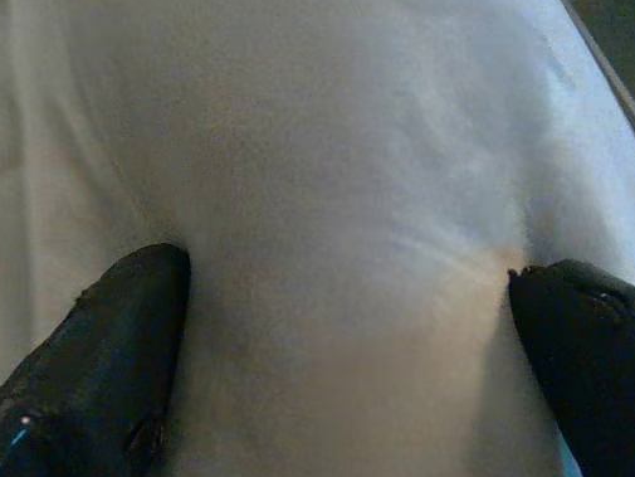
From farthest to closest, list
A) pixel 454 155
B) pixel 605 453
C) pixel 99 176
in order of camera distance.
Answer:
pixel 99 176 > pixel 454 155 > pixel 605 453

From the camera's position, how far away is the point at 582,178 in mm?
108

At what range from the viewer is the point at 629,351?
7.1 cm

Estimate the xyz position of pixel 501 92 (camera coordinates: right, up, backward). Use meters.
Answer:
(0.037, 0.029, -0.104)

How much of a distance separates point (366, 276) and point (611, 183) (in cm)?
6.4

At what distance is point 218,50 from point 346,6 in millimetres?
24

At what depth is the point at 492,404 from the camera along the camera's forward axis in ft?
0.281

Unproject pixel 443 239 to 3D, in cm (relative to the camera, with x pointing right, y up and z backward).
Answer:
(2.2, 0.0, -9.1)

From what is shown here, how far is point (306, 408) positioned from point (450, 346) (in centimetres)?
2.6

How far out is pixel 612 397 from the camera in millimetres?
74

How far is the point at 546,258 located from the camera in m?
0.106

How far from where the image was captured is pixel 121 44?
10.2cm

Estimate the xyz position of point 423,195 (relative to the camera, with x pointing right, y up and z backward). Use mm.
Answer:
(18, 7, -91)

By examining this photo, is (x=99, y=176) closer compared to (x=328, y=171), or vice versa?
(x=328, y=171)

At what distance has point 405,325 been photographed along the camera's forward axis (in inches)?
3.31

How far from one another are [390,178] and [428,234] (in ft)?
0.039

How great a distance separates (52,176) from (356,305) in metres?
0.084

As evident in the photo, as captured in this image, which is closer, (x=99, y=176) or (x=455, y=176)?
(x=455, y=176)

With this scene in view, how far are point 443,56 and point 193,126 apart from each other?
0.049 metres

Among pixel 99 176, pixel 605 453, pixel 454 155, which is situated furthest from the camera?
pixel 99 176

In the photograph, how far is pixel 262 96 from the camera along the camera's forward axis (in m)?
0.089

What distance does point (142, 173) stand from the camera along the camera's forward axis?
4.05 inches

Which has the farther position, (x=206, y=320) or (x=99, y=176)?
(x=99, y=176)
